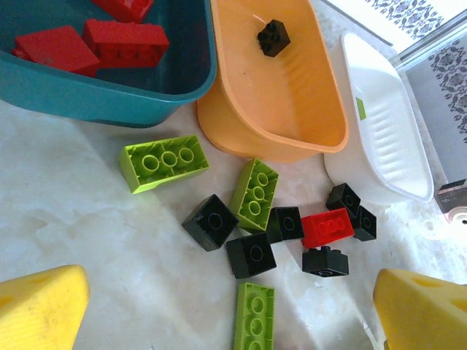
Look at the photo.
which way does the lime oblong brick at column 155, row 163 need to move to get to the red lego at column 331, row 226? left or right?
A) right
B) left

A

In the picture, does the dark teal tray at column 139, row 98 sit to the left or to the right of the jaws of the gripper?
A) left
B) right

A

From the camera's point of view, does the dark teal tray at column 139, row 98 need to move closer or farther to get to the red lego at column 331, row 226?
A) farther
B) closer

A

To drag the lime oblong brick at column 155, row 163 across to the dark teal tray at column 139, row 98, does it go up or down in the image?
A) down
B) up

B

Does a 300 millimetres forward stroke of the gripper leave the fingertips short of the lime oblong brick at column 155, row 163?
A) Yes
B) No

B

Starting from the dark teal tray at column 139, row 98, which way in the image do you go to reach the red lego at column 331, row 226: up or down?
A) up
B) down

B

